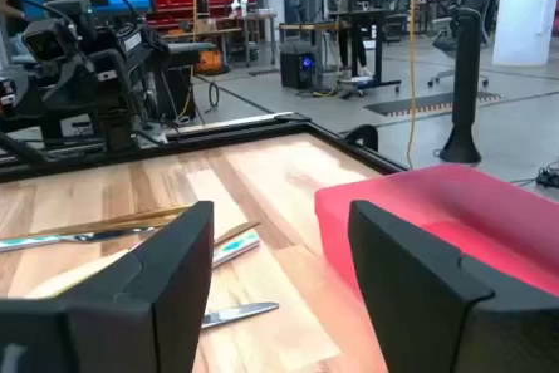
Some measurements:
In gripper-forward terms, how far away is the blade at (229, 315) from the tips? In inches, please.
around 7.1 inches
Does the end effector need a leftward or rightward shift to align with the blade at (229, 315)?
left
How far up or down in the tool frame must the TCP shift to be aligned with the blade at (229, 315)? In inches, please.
down: 7.9 inches
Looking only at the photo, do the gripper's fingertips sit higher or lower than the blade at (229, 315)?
higher
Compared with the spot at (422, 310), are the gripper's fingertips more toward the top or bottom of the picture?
top
